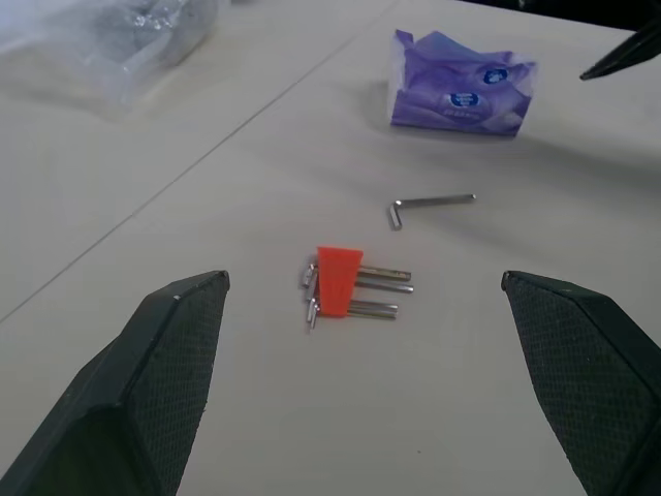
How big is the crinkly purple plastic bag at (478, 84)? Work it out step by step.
Actual size ~ 12.6 cm
Edges: (390, 76), (532, 90)
Size in the image = sqrt((532 - 390)**2 + (90 - 76)**2) = 143 px
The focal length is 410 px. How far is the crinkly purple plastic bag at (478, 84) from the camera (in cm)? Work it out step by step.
Depth = focal length * actual size / size in the image = 410 * 12.6 / 143 = 36.1 cm
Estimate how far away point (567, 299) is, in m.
0.08
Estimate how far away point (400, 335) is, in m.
0.23
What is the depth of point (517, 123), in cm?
36.7
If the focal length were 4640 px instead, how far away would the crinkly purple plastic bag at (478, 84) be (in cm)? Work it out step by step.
Depth = focal length * actual size / size in the image = 4640 * 12.6 / 143 = 408.8 cm
